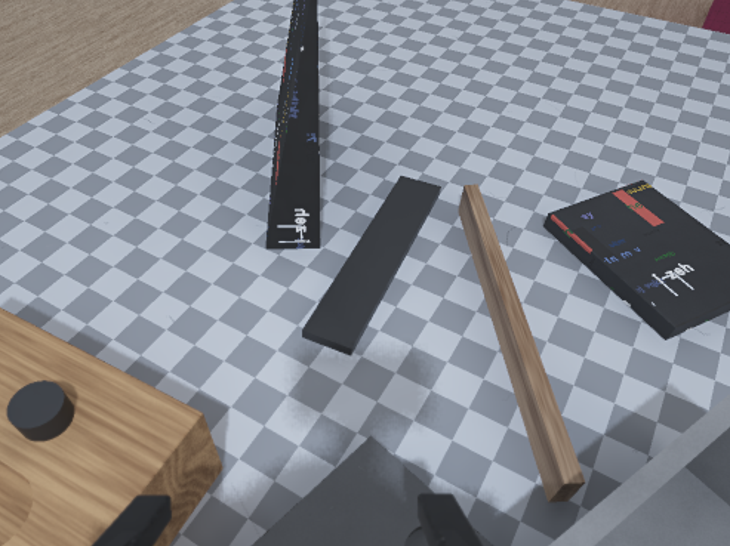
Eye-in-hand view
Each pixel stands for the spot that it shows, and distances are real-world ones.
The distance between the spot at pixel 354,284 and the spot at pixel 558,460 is 13.2 cm.
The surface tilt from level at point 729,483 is 90 degrees.
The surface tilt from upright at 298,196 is 0 degrees.
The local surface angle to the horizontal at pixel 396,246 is 1 degree.
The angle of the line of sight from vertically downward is 44 degrees.
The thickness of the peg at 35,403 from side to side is 1.9 cm.
